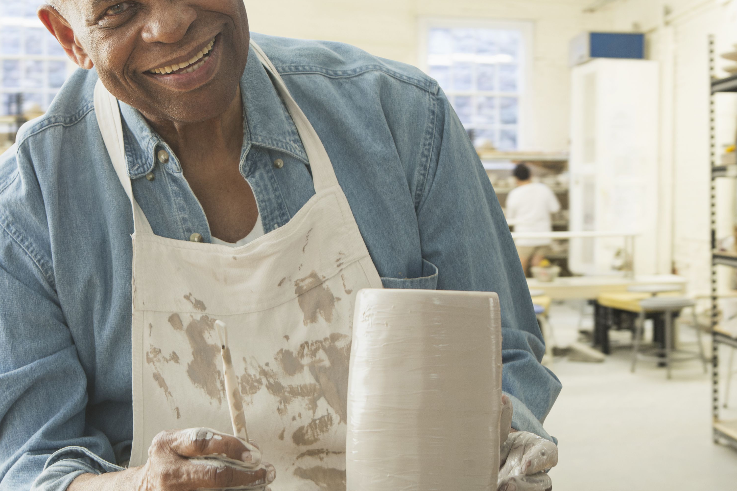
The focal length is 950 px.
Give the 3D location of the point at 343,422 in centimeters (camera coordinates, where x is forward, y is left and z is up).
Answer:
(126, 3, -24)

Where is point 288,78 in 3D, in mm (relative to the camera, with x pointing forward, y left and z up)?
(1481, 121, 256)

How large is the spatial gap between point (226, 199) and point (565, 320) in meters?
8.22

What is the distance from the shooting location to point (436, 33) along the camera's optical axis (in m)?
11.0

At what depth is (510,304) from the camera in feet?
4.58

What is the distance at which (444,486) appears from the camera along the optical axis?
820 mm

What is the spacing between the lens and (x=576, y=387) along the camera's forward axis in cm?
585

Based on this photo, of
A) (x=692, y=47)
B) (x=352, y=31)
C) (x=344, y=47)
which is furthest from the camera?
(x=352, y=31)

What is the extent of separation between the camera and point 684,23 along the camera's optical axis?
909 centimetres

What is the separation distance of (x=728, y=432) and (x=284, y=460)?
3591 millimetres

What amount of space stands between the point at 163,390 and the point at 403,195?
0.44 metres

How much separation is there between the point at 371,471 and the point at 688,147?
879 cm

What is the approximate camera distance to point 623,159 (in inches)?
375

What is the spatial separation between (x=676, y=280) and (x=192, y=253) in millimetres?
5704

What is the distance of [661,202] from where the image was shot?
9.46m

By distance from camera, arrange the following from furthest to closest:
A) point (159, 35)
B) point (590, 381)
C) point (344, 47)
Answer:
point (590, 381), point (344, 47), point (159, 35)

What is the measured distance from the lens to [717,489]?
3.76 metres

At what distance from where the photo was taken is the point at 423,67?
1068 centimetres

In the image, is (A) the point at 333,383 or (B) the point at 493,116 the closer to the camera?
(A) the point at 333,383

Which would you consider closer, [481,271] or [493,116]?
[481,271]

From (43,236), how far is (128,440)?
30cm

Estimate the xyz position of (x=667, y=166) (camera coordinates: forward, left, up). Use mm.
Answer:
(9405, -3025, 804)

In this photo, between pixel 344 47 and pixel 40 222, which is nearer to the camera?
pixel 40 222
